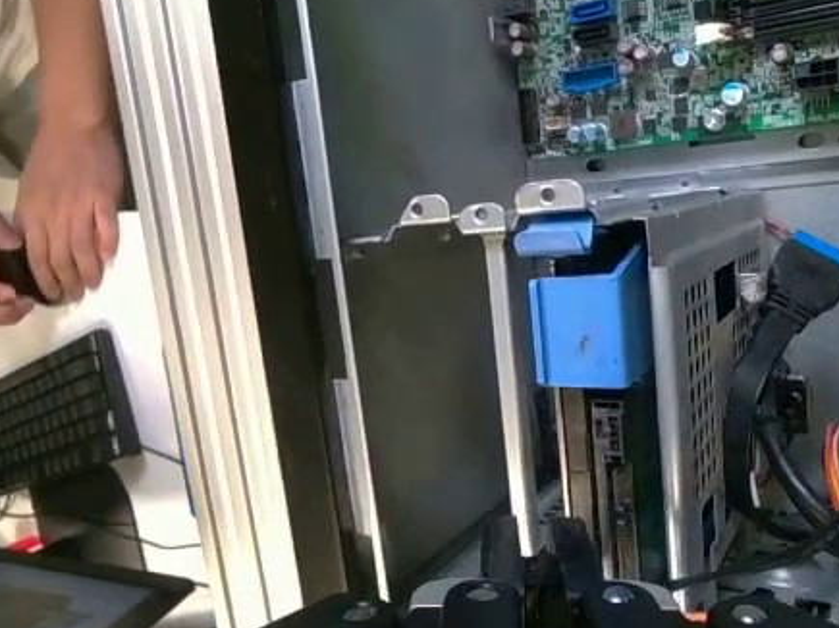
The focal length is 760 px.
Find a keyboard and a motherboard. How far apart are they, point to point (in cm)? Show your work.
Keyboard: pixel (56, 420), depth ≈ 73.6 cm
Motherboard: pixel (695, 2), depth ≈ 26.7 cm
Difference in the image plane ≈ 52.8 cm
Depth difference = 73.6 − 26.7 = 46.9 cm
Total distance = √(difference in the image plane² + depth difference²) = √(52.8² + 46.9²) = 70.6 cm
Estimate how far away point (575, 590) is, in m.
0.123
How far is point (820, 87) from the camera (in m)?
0.261
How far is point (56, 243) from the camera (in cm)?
68.5
